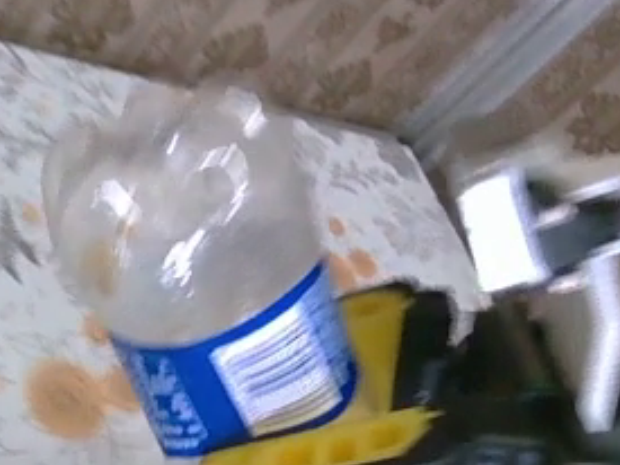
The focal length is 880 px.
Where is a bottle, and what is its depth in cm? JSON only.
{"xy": [181, 217], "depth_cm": 20.4}
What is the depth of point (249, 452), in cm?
23.0
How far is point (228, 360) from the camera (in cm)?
21.6
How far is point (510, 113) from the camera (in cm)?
89.8
